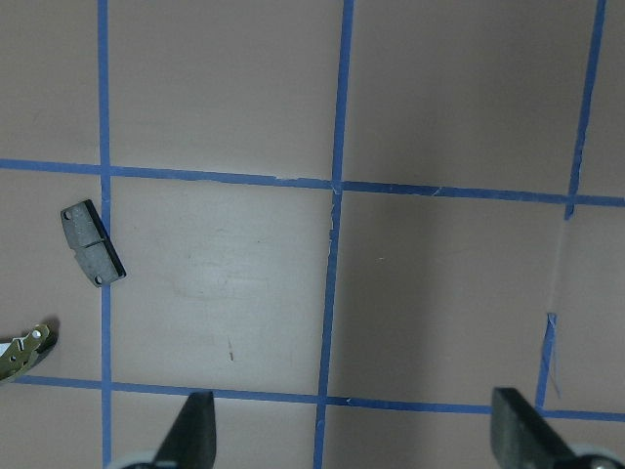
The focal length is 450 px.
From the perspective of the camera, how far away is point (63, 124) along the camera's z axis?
1.518ft

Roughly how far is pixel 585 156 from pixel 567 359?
8.60 inches

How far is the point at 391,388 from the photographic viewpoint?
1.650ft

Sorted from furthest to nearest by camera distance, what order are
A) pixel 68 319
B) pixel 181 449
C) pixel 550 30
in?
pixel 68 319 > pixel 550 30 > pixel 181 449

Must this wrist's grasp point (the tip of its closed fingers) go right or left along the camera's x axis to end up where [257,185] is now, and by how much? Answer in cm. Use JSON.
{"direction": "left", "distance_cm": 7.2}

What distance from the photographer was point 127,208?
475 millimetres

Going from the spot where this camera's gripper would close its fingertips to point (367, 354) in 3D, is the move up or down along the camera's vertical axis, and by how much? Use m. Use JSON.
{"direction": "down", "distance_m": 0.072}

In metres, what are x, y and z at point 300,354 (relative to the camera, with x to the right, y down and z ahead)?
(-0.016, 0.130, 0.498)

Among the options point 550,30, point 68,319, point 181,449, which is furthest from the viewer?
point 68,319

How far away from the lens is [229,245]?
1.575ft

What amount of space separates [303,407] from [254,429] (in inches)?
2.42

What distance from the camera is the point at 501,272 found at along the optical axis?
0.481m

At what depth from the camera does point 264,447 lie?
1.693 ft

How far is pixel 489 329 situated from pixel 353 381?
0.523 ft

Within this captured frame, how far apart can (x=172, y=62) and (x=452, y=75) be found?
0.279 m

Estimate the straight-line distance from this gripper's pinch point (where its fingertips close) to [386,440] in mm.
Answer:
399

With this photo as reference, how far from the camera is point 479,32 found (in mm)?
444

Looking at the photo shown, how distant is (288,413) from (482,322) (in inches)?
9.34

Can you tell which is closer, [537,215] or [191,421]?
[191,421]

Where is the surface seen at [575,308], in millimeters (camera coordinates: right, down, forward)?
(280, 77, 486)

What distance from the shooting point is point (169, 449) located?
0.111 m

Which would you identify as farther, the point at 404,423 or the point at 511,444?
the point at 404,423

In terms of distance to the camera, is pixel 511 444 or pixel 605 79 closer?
pixel 511 444

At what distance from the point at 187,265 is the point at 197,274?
0.015 metres

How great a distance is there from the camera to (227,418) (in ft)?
1.677

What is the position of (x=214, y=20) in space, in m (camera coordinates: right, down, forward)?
(-0.099, -0.213, 0.445)

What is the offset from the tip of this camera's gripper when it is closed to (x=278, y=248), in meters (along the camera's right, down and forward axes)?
(-0.051, -0.044, 0.319)
